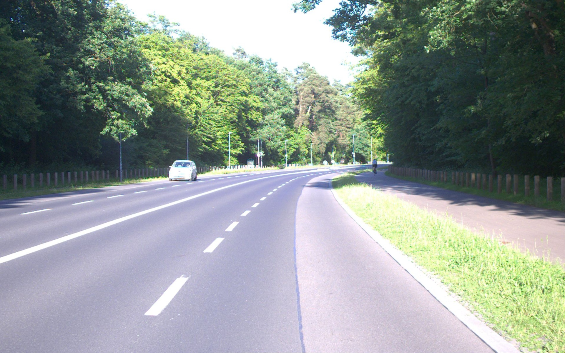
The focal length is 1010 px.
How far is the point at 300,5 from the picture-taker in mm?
36800

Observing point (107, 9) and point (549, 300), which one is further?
point (107, 9)

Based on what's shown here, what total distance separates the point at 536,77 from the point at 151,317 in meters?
25.5

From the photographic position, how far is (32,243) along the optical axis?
1778cm

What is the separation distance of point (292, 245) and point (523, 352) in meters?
9.76

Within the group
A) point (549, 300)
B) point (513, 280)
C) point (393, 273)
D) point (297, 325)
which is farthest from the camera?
point (393, 273)

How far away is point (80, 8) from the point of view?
57566 mm

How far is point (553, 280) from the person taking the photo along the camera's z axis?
11.2 metres

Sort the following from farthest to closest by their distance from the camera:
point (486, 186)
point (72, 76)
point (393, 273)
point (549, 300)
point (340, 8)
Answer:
point (72, 76)
point (486, 186)
point (340, 8)
point (393, 273)
point (549, 300)

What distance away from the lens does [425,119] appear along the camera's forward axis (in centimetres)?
7772

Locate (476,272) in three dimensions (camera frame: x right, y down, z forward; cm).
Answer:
(257, 130, 1322)

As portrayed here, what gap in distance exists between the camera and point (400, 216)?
25039 mm

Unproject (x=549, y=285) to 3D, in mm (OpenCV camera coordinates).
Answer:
(3035, 1260, 11365)

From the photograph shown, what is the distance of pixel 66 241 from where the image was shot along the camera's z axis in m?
18.2

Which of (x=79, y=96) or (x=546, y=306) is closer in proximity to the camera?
(x=546, y=306)

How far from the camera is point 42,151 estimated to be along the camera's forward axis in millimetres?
69072

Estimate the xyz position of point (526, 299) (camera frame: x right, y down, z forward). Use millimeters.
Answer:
(2562, 1314, 10505)

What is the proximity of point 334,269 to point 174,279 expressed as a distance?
248 cm

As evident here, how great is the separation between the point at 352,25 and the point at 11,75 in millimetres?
21433

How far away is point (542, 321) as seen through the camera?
30.4 feet

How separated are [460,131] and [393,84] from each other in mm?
20515

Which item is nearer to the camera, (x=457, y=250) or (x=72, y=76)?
(x=457, y=250)

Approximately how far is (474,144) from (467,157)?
2046mm
